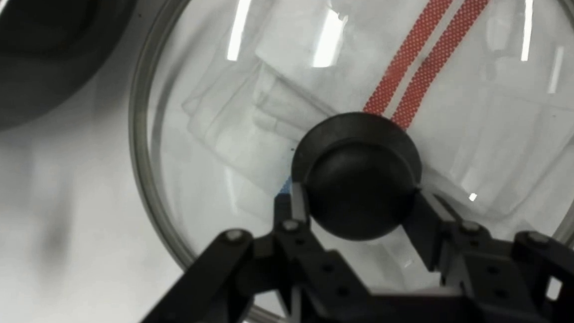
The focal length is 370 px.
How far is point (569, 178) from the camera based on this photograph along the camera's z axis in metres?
0.208

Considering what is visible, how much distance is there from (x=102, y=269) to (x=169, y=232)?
7.1 centimetres

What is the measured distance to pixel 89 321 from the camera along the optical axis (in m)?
0.260

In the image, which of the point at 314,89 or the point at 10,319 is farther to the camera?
the point at 10,319

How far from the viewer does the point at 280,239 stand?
11.9 cm

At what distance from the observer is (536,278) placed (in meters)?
0.114

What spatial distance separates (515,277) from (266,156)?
15.0cm

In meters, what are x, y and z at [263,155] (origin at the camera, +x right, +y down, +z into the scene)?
(-0.014, -0.003, 0.222)

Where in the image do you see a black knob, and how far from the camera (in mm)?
(362,155), 155 mm

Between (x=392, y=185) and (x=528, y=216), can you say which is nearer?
(x=392, y=185)

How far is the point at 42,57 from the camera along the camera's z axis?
0.163 metres

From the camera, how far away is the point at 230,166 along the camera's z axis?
0.229 metres

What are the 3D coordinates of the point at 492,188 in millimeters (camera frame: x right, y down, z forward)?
(117, 15, 209)

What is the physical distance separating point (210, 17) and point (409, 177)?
5.92 inches

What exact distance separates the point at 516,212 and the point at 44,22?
0.254 m

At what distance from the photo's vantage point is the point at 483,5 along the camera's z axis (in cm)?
18.8

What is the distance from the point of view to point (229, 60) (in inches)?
8.71

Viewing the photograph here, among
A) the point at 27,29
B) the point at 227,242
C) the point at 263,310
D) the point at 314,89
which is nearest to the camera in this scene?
the point at 227,242
